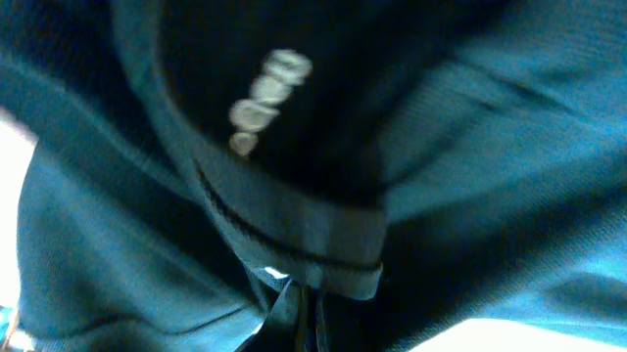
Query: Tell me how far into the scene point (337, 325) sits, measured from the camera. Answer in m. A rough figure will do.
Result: It's roughly 0.06 meters from the lens.
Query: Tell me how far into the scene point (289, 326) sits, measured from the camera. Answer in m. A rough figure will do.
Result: It's roughly 0.06 meters from the lens.
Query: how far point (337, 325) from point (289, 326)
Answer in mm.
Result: Approximately 10 millimeters.
